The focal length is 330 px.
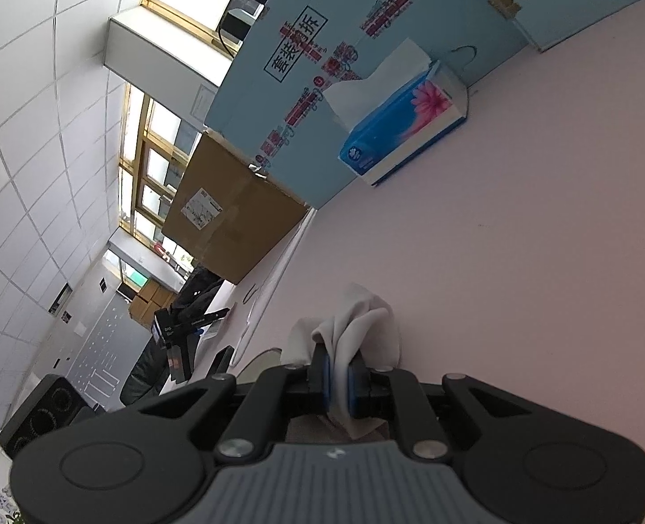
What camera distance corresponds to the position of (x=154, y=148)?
3386 mm

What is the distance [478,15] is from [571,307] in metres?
0.36

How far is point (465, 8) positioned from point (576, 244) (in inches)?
13.20

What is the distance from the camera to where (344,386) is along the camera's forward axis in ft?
0.33

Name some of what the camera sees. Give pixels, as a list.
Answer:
- white cloth (366, 329)
- bowl (263, 360)

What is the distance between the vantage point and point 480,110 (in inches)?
11.12

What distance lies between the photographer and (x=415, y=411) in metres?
0.07

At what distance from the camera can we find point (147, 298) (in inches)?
205.36

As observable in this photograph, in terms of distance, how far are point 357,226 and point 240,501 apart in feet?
1.15

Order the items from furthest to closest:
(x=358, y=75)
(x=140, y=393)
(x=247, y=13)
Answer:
(x=140, y=393)
(x=247, y=13)
(x=358, y=75)

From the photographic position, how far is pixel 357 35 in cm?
35.6

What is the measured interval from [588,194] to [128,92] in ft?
12.28

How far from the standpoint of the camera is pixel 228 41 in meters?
2.12

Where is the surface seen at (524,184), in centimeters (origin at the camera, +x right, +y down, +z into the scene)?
(12.0, -4.8, 16.8)

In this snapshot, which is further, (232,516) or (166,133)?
(166,133)

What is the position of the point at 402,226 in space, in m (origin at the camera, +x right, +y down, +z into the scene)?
(0.068, -0.031, 0.277)

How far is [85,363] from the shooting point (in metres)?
4.11

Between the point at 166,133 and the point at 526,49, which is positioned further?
the point at 166,133
